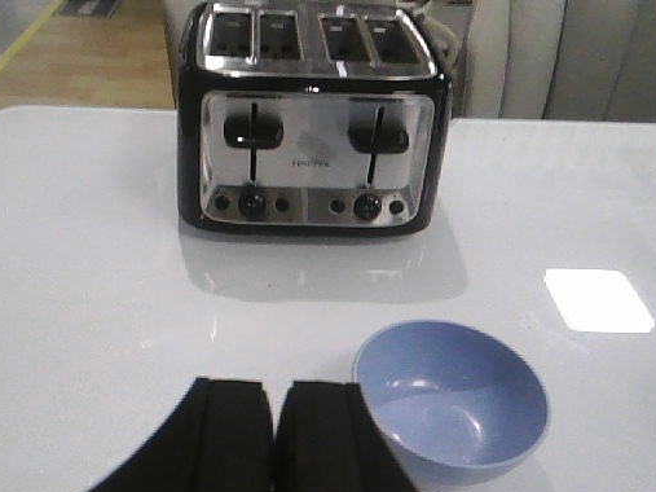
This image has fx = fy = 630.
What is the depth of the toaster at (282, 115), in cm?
58.1
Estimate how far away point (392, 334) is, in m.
0.49
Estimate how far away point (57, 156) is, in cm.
77.7
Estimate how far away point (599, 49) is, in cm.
133.4
